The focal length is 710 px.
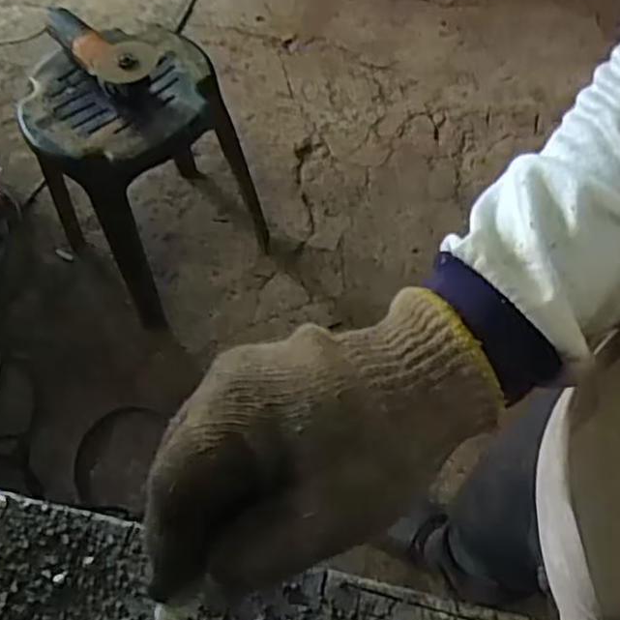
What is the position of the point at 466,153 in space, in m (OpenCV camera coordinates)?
(0.351, -0.351, 1.605)

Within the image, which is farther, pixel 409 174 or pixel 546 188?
pixel 409 174

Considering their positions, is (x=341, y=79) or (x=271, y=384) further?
(x=341, y=79)

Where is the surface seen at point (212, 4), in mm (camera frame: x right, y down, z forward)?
(-259, -811, 1896)

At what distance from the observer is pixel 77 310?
1.468 metres

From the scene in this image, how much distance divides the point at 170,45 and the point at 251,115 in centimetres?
48.4

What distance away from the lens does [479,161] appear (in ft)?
5.193

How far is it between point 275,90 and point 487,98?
1.649ft

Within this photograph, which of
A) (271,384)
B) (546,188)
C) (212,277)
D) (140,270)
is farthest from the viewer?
(212,277)

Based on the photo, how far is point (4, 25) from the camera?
1876mm

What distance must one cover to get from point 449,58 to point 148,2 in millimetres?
808

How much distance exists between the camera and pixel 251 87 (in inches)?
67.27

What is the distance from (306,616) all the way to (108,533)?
10.3 cm

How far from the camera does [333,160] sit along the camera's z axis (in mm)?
1615

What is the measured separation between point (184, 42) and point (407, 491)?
110.1 centimetres

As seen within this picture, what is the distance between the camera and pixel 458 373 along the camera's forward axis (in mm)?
262

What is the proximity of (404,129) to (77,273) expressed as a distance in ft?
2.622

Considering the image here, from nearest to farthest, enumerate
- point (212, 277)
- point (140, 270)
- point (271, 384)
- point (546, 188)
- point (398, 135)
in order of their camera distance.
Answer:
point (271, 384), point (546, 188), point (140, 270), point (212, 277), point (398, 135)

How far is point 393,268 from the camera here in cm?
148.3

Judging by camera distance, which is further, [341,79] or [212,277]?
[341,79]

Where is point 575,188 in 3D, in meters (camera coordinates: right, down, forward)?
(0.103, -0.047, 0.278)

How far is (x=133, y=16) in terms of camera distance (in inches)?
73.08

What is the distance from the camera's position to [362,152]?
1.615 m
